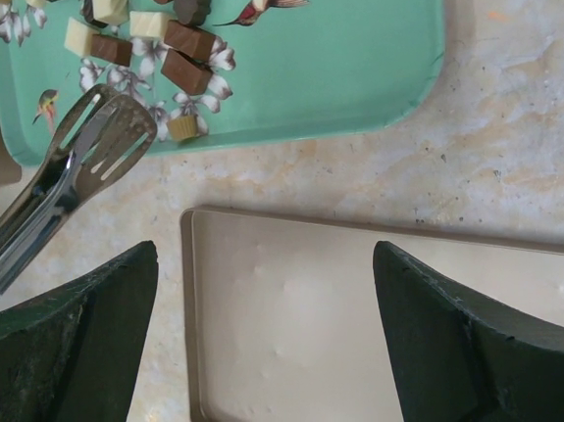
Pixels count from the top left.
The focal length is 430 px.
Say the chocolate at (191, 5) is blown leftward. Does it drift toward the edge or the middle of the image?
the edge

If the gripper's shell got scuffed by the chocolate at (191, 5), which side, right or left in the camera's view, would the scuff least likely be on?
right

